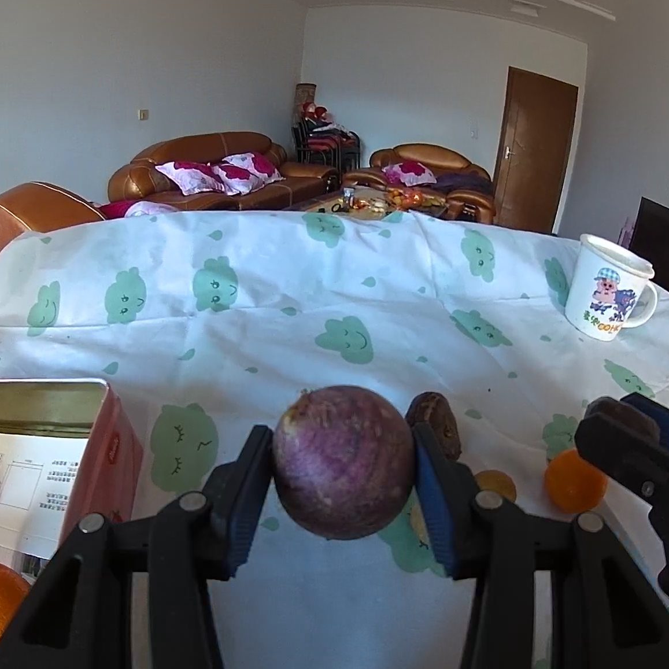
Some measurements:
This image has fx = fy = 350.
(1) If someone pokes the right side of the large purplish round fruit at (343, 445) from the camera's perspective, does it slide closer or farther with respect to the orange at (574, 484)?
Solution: farther
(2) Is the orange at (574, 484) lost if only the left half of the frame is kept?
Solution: yes
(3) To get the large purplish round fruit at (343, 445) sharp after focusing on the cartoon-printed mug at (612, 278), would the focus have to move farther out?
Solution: no
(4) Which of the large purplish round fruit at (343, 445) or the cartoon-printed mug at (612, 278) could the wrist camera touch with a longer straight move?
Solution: the cartoon-printed mug
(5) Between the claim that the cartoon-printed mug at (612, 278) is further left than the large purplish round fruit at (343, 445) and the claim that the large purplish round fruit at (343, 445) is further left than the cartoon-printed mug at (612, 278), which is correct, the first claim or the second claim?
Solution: the second claim
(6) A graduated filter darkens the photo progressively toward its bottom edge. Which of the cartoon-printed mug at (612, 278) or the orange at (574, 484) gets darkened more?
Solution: the orange
